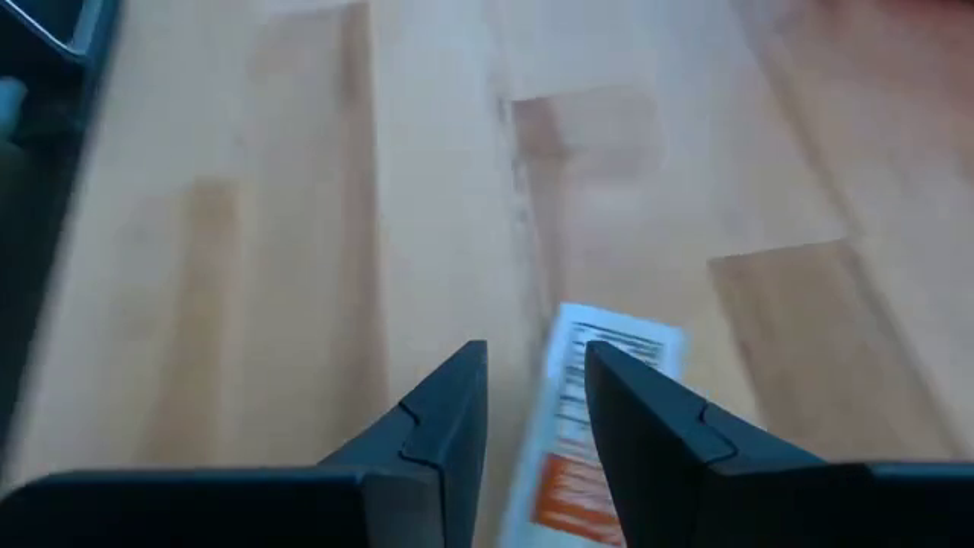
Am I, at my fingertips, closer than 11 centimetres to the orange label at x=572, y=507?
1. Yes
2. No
1
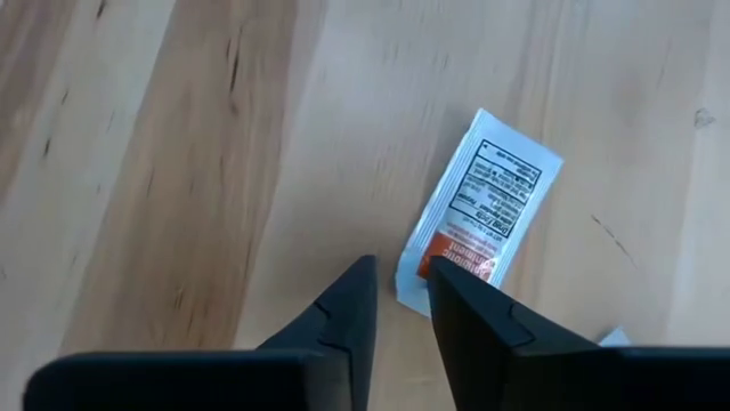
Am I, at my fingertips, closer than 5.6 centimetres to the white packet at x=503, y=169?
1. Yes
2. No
1
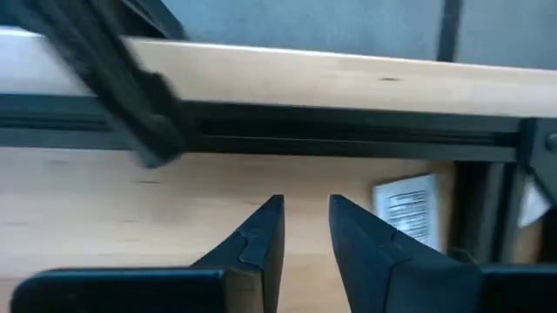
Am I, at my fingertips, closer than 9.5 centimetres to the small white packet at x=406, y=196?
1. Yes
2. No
1
